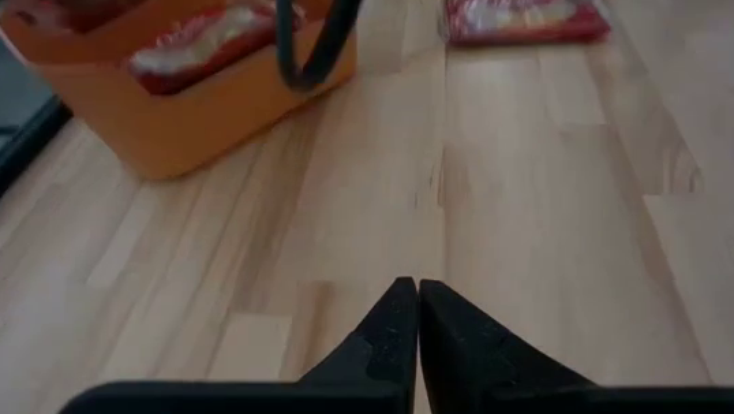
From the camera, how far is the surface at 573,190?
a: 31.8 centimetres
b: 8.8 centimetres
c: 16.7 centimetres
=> a
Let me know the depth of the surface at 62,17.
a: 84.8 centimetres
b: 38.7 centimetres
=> b
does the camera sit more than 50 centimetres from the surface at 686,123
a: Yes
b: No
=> b
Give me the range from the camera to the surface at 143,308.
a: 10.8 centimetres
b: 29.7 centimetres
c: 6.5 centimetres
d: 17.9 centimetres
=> b
